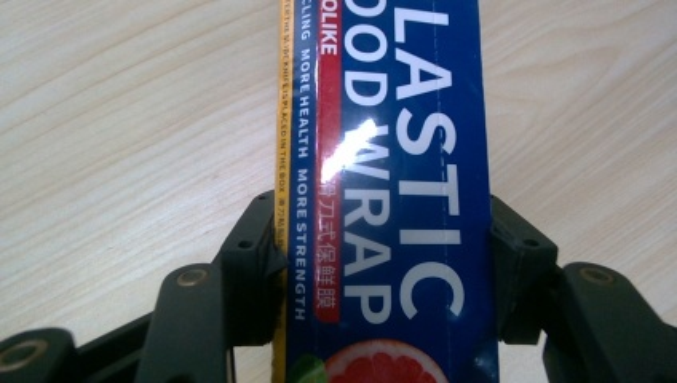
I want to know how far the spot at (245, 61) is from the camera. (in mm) That's 175 mm.
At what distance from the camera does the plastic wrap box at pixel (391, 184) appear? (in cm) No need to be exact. Approximately 8 cm.
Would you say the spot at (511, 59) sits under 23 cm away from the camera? Yes
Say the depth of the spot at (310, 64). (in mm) Depth: 86 mm.
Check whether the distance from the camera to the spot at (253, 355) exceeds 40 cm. No
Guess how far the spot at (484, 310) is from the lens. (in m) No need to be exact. About 0.08 m.
